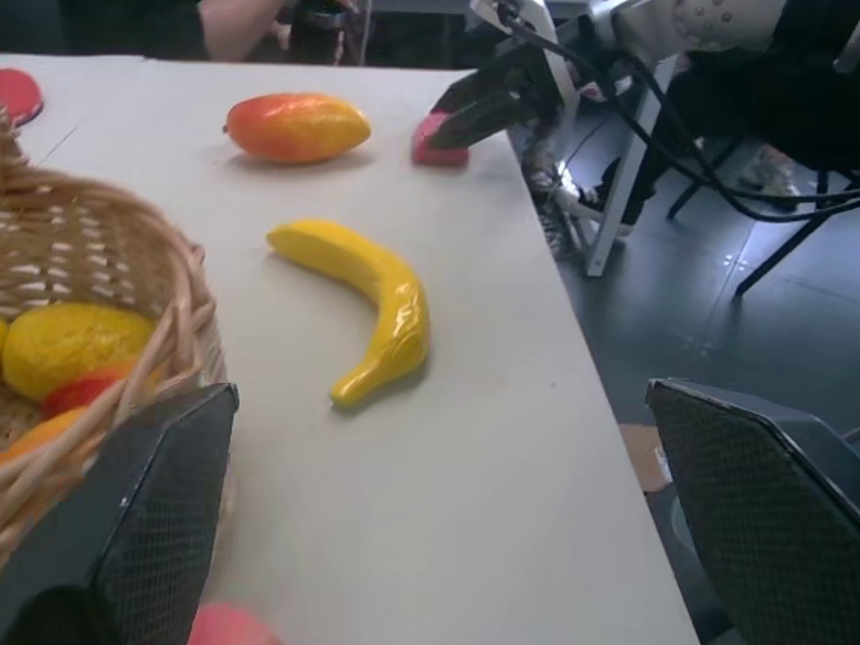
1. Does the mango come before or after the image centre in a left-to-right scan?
before
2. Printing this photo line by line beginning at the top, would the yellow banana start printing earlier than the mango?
no
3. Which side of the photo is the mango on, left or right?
left
